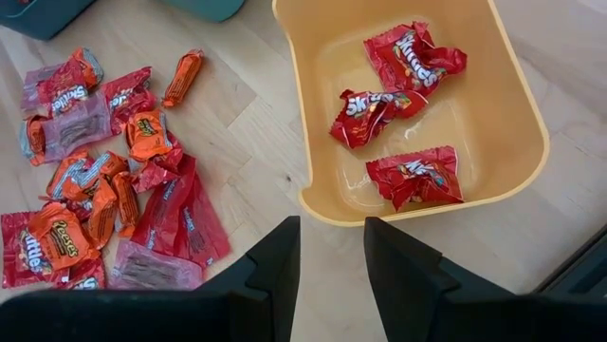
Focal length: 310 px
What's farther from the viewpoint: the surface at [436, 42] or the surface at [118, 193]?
The surface at [118, 193]

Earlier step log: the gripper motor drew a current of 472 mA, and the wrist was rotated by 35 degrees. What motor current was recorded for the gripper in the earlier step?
472 mA

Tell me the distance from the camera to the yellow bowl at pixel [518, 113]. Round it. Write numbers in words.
Eighteen centimetres

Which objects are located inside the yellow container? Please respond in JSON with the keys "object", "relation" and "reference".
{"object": "red candy packets", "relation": "in", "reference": "yellow container"}

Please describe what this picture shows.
A black two-fingered gripper is positioned above a light wooden surface that holds an assortment of wrapped candies and a yellow container with some candies in it.

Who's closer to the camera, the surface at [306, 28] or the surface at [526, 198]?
The surface at [526, 198]

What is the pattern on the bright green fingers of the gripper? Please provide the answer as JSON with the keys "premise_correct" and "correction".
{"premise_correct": false, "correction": "The gripper fingers are black, not bright green."}

